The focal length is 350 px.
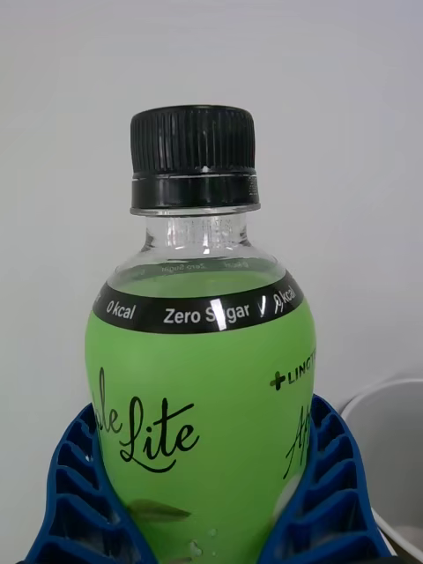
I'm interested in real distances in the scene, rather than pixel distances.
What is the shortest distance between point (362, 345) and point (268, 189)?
191 mm

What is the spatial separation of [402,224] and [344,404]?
197 mm

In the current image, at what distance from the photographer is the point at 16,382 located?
235mm

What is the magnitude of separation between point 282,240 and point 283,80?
0.133 meters

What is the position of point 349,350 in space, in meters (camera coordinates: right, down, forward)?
(0.143, 0.068, 0.354)

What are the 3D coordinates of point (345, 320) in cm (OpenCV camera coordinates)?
(13.5, 3.6, 34.4)

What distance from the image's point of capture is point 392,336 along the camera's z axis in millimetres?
366

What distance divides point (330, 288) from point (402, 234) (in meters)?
0.094

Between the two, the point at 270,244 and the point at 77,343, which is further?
the point at 270,244

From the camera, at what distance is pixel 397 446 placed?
1.280ft

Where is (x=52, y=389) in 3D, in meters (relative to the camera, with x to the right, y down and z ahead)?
(-0.110, 0.073, 0.240)

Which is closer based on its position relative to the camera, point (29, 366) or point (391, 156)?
point (29, 366)

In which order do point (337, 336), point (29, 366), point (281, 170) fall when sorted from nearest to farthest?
point (29, 366), point (281, 170), point (337, 336)

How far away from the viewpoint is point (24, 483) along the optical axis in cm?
24.4

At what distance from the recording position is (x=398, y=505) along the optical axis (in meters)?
0.400

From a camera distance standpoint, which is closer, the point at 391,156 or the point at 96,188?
the point at 96,188

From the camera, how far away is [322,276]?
0.324 metres

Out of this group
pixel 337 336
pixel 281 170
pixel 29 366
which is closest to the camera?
pixel 29 366

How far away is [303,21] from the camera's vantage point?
0.930 ft

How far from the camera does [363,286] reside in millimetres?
341

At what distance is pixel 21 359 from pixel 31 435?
55 millimetres

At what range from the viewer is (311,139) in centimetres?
30.2

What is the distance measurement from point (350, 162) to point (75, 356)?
28.4 cm
